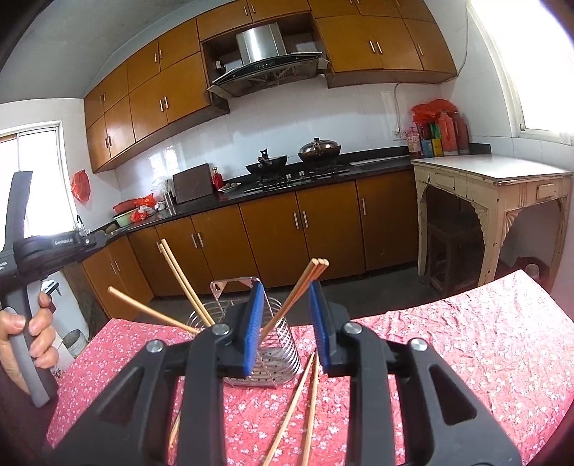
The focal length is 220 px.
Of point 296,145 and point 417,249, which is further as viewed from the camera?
point 296,145

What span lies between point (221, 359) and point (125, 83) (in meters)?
2.427

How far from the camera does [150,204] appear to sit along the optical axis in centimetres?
195.7

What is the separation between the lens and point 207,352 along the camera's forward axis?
2.55 inches

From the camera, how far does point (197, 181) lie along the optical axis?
6.217 feet

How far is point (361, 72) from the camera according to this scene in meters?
1.196

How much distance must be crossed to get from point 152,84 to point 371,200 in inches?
78.69

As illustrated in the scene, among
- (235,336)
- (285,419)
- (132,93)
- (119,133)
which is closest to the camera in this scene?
(235,336)

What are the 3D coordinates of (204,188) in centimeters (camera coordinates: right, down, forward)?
(-74.9, -41.8, 190.2)

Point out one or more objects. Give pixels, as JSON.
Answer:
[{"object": "red floral tablecloth", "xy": [466, 341]}, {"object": "steel wire utensil holder", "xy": [276, 344]}]

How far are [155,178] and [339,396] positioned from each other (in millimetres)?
2425

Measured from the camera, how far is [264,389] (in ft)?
0.944

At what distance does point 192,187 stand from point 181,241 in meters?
0.617

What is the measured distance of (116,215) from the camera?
184.5cm

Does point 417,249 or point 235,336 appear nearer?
point 235,336

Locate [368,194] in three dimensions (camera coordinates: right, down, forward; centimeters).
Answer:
(51.1, -24.5, 129.5)

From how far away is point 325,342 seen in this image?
74 millimetres

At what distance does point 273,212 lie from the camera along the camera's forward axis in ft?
4.586
